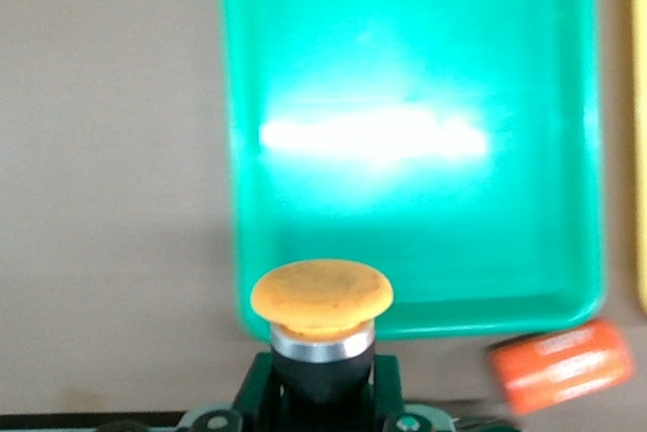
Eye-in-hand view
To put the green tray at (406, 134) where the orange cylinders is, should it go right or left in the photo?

right

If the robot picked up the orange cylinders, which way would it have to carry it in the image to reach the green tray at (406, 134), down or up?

up

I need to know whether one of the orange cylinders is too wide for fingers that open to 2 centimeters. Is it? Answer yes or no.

yes

